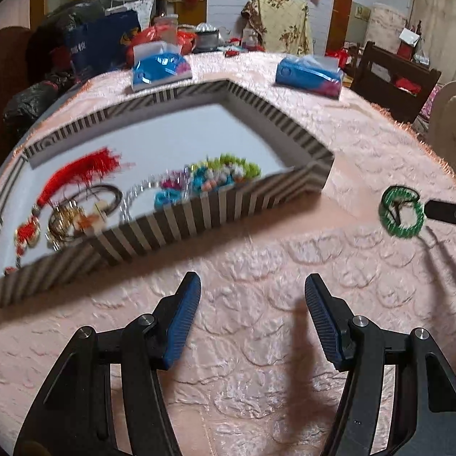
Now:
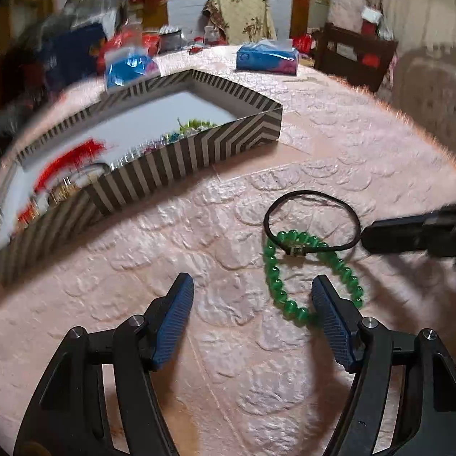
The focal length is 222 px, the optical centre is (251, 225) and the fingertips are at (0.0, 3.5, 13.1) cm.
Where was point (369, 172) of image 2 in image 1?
[413, 242]
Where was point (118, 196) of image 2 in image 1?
[128, 247]
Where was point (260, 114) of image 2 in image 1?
[308, 165]
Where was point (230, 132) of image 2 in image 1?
[271, 185]
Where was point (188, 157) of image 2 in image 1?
[217, 211]
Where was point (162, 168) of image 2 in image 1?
[183, 221]
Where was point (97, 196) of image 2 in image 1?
[102, 248]
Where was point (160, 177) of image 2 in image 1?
[180, 230]
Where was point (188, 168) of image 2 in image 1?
[215, 222]
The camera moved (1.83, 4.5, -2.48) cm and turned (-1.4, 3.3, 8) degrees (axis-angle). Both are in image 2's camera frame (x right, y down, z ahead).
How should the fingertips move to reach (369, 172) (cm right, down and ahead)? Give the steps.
Match in image 1: (413, 242)
Lens distortion: too large to triangulate
Depth by eye ≈ 19.2 cm
Right of the camera ≈ 11.6 cm
Down from the camera ≈ -5.2 cm
Offset = (right, down, depth) - fingertips = (11.6, -5.2, 19.2) - (0.0, 3.5, 13.1) = (11.6, -8.7, 6.1) cm
Between the fingers? no
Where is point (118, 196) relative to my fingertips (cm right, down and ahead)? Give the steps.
Match in image 1: (128, 247)
Lens distortion: too large to triangulate
Depth by eye ≈ 14.6 cm
Right of the camera ≈ -10.1 cm
Down from the camera ≈ -2.2 cm
Offset = (right, down, depth) - fingertips = (-10.1, -2.2, 14.6) - (0.0, 3.5, 13.1) = (-10.1, -5.7, 1.5) cm
Between the fingers? no
